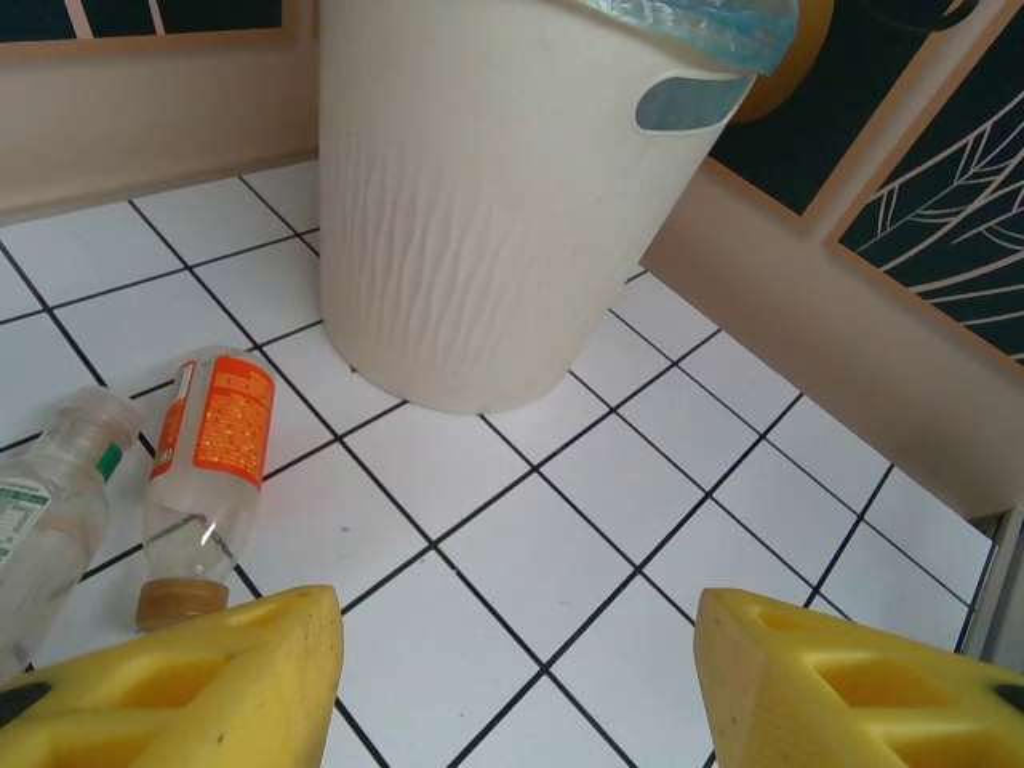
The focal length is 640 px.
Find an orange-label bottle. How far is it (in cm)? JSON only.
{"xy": [240, 399], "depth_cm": 36.3}
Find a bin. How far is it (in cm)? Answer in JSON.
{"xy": [514, 144], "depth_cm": 30.6}
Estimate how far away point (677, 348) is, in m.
0.60
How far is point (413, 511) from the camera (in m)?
0.41
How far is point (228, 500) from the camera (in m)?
0.33
